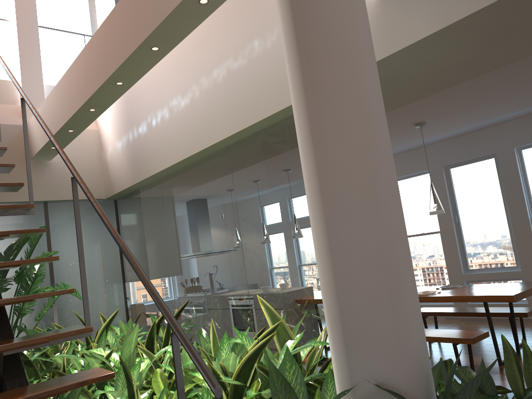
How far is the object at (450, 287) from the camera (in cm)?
524.5
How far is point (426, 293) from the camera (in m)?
5.002
